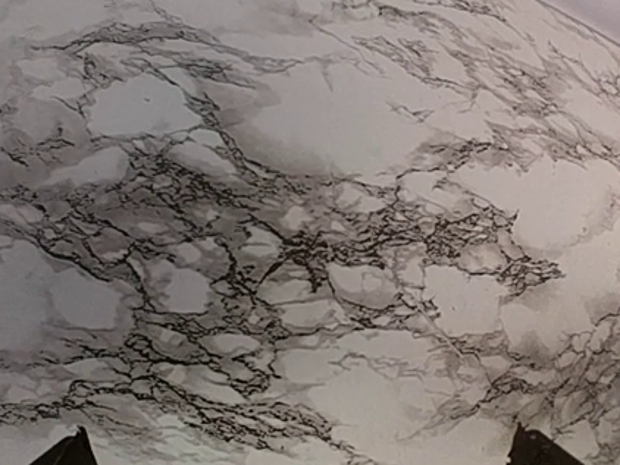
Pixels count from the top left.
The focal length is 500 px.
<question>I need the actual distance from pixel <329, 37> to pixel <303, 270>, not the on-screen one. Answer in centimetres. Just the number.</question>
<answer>16.5</answer>
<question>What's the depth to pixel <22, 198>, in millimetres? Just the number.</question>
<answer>199</answer>
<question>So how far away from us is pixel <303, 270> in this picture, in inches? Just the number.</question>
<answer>9.5</answer>
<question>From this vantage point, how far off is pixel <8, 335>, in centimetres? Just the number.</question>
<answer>17.7</answer>
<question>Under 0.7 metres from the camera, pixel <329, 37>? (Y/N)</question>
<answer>Y</answer>
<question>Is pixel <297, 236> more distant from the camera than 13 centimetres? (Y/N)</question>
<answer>Y</answer>
